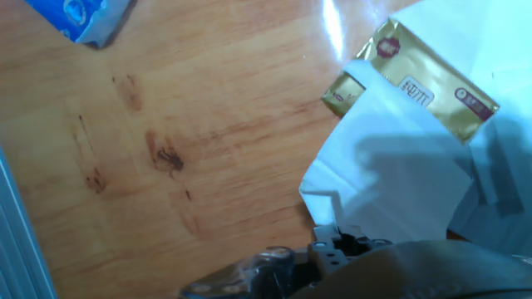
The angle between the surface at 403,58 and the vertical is 78 degrees.
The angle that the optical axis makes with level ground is 73 degrees.
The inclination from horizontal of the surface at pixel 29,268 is 19 degrees.
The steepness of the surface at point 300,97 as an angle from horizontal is 0 degrees.
